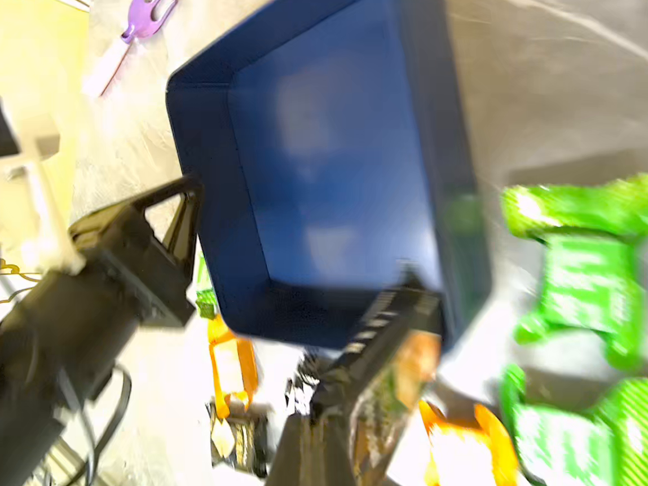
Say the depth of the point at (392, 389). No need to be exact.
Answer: Approximately 6 in.
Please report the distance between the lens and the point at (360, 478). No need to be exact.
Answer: Approximately 5 in.
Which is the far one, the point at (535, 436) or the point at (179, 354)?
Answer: The point at (179, 354).
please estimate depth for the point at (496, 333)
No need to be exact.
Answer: Approximately 10 in.
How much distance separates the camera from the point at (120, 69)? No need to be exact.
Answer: Approximately 20 in.
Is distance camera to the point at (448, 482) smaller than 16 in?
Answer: Yes.
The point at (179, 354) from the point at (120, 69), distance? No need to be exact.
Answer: Approximately 15 in.
